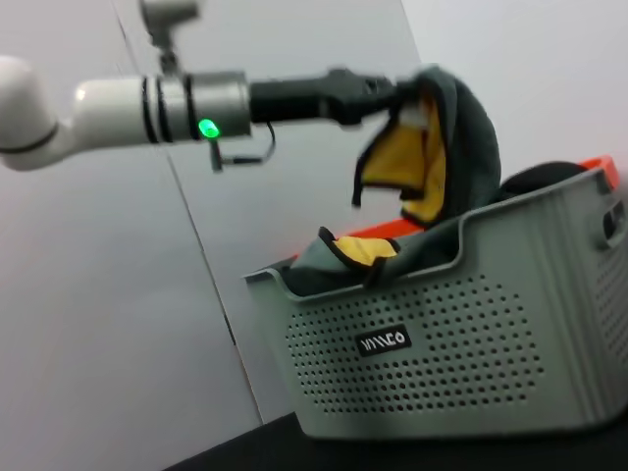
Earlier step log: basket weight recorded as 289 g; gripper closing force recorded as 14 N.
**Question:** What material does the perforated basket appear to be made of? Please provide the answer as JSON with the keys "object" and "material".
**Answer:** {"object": "perforated basket", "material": "plastic"}

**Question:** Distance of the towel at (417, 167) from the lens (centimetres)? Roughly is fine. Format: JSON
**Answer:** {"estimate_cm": 51}

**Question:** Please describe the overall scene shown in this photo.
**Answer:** A white and black robotic arm reaches in from the left and holds a dark grey and yellow cloth above a grey perforated basket. The basket contains more fabric, and some orange-red material is visible along its far side. It rests on a dark surface in front of plain, pale panels.

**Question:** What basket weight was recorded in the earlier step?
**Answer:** 289 g

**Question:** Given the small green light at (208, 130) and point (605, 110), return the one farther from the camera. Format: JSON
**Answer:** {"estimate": "point (605, 110)"}

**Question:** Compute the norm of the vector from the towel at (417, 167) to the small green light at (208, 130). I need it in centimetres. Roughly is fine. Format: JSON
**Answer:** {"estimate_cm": 18}

